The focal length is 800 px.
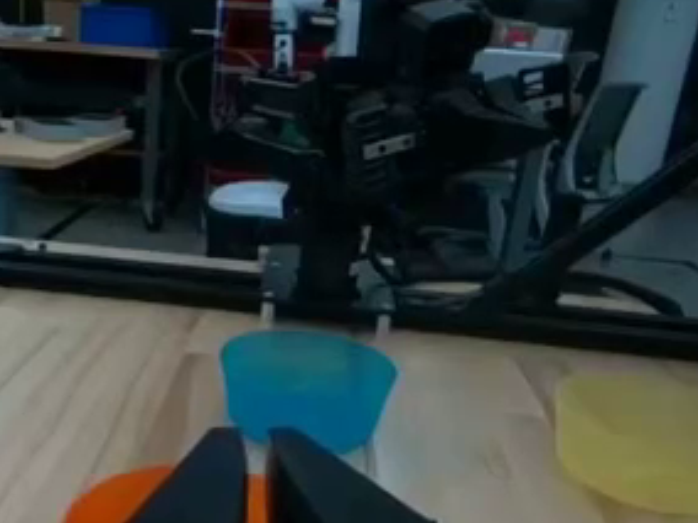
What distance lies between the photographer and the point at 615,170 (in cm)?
537.2

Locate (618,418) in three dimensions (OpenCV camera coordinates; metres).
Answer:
(0.182, 0.110, 0.585)

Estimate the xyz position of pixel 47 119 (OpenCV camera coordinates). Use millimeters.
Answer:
(-1087, -522, 2786)

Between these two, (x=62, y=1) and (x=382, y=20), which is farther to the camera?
(x=62, y=1)

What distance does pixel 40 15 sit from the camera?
5.086 m

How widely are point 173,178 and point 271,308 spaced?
14.376 ft

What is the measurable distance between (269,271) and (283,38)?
203.3 cm

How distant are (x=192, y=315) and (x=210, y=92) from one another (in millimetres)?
4426

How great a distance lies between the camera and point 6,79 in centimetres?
273.5

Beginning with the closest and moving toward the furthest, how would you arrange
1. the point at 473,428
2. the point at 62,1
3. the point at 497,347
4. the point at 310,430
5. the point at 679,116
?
the point at 310,430 < the point at 473,428 < the point at 497,347 < the point at 62,1 < the point at 679,116

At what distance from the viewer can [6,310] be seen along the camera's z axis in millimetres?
706

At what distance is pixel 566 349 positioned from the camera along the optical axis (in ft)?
2.624

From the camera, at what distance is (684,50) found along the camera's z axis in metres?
5.512

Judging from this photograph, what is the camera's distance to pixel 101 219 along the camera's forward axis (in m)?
4.639

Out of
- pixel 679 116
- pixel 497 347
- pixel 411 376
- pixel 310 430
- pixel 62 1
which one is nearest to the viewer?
pixel 310 430

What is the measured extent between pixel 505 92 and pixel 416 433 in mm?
256

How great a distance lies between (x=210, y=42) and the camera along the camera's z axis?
4.988 metres

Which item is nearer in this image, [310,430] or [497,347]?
[310,430]

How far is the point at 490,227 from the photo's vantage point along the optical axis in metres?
3.142

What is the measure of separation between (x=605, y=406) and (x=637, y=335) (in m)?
0.243

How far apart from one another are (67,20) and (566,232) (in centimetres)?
488.8

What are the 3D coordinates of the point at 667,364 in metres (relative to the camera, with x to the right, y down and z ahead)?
(0.287, 0.098, 0.793)

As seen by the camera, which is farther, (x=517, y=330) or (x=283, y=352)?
(x=517, y=330)
